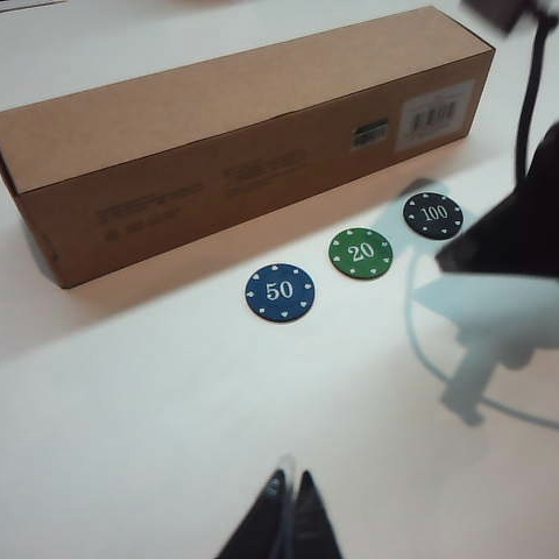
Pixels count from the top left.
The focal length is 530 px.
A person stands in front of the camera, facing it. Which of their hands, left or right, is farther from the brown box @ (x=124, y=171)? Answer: left
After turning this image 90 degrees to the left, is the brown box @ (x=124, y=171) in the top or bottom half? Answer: bottom
